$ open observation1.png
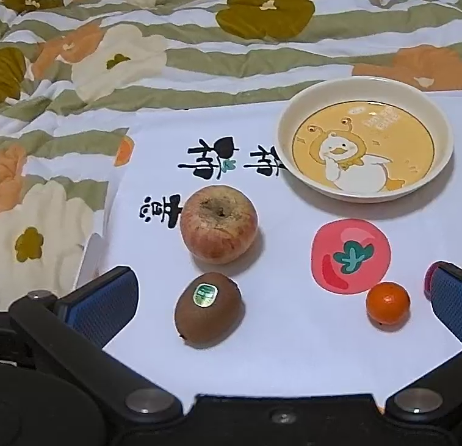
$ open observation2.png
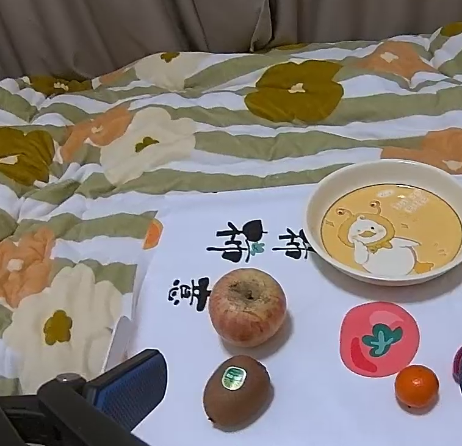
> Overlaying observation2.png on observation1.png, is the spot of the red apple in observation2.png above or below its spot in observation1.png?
Below
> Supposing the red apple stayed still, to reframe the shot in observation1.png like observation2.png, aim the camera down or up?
Up
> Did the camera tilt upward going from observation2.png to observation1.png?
No
